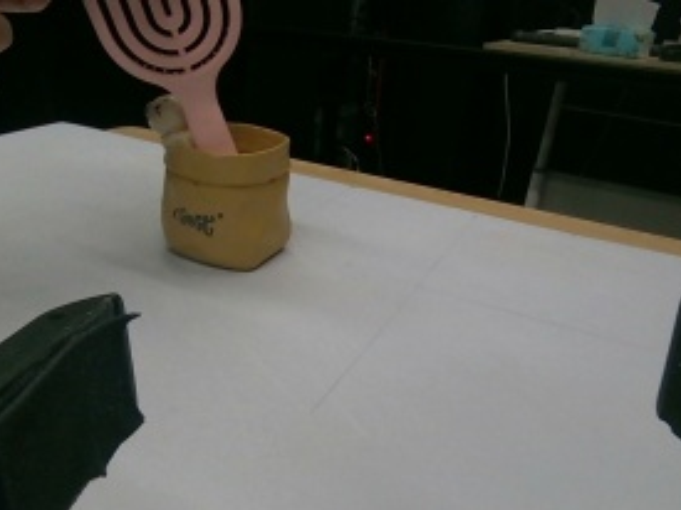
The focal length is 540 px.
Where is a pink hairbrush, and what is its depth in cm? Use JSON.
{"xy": [172, 43], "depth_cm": 29.3}
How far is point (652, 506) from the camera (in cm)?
20.2
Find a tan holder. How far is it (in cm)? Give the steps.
Location: (226, 209)
Edges: (164, 196), (286, 196)
Span in the image = 286 - 164 = 122 px
True span ≈ 7.5 cm
Depth = focal length · true span / span in the image = 540 · 7.5 / 122 = 33.2 cm
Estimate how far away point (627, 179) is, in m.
1.545
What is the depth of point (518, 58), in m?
1.059
